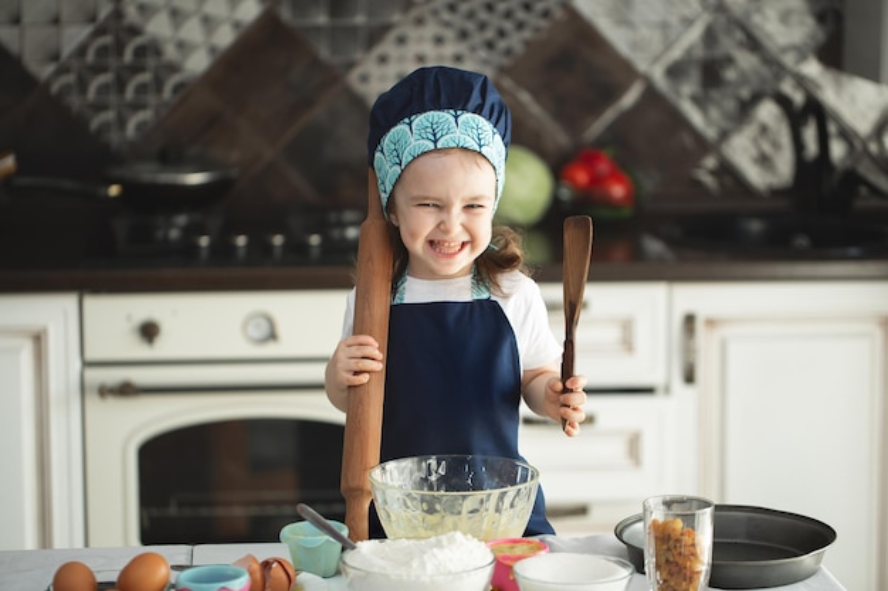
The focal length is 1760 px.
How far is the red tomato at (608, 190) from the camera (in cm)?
377.7
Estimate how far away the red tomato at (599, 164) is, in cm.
383.1
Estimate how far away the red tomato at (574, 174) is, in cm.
382.4
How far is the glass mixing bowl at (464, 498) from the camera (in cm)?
183.3
